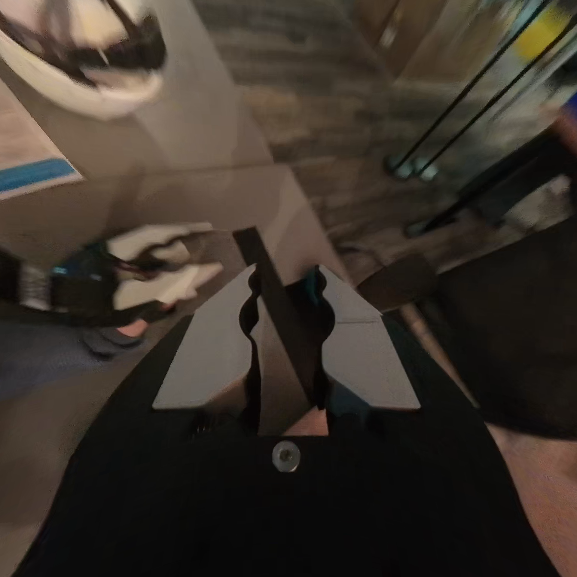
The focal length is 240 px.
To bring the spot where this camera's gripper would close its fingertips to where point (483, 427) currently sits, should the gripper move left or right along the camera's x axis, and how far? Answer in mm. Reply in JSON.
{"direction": "right", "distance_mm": 48}

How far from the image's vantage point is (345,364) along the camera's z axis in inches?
2.94

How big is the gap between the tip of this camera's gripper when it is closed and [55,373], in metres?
0.31

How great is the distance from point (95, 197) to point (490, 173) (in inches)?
90.92

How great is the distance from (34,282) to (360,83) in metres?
2.87

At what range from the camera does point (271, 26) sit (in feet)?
6.83

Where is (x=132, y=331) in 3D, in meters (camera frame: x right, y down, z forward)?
(-0.173, 0.047, 0.268)

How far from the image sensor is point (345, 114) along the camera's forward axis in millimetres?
1936

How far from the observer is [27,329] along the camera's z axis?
0.832 ft

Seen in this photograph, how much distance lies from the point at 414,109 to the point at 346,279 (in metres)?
2.76

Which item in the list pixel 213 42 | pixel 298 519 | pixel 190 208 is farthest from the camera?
pixel 213 42

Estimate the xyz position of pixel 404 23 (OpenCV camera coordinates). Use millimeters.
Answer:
(1062, -2436, 2226)

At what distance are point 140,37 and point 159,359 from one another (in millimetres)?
482

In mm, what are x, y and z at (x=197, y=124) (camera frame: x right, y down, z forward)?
(-196, -355, 525)

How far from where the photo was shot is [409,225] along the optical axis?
66.24 inches

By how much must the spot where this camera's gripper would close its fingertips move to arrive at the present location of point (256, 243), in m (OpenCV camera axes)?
(-0.058, -0.069, 0.295)

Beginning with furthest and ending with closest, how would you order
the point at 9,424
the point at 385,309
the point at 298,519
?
the point at 385,309
the point at 9,424
the point at 298,519

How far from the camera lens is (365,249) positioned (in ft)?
4.78

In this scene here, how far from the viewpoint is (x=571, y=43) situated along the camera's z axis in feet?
7.25

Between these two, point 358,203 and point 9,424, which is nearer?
point 9,424

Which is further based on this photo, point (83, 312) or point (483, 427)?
point (83, 312)

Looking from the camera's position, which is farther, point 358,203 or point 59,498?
point 358,203

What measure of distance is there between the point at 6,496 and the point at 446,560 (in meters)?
0.41

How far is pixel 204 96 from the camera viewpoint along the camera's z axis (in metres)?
0.56

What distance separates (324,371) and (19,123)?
645 mm

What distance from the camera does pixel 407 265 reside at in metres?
0.54

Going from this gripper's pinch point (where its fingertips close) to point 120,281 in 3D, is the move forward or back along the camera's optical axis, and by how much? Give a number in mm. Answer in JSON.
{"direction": "forward", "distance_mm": 87}
